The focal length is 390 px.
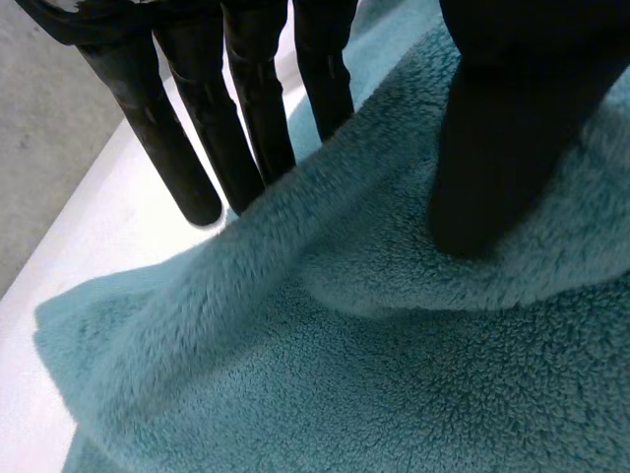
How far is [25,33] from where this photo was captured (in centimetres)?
72.8

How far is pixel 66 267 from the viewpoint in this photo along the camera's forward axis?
1.743 feet

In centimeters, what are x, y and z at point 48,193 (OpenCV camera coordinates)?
(-48.5, -8.4, 69.4)

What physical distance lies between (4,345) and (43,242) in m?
0.222

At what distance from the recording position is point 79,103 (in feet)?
2.564

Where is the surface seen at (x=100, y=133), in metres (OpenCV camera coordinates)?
(-0.452, -0.223, 0.806)

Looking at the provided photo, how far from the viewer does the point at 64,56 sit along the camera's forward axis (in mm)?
780

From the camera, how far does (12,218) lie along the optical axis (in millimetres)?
640

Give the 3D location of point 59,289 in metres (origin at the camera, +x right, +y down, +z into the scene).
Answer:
(-0.335, 0.065, 0.501)

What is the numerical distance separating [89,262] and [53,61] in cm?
51.4

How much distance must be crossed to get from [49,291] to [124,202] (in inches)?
6.08

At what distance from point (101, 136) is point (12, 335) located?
470mm

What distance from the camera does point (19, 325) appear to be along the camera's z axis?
49.7 cm

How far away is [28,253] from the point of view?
2.111 ft

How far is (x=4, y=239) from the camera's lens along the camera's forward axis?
2.047 feet

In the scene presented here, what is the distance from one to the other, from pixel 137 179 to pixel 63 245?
15.1 cm

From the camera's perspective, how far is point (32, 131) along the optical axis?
69.8 centimetres

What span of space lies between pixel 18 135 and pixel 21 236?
183mm
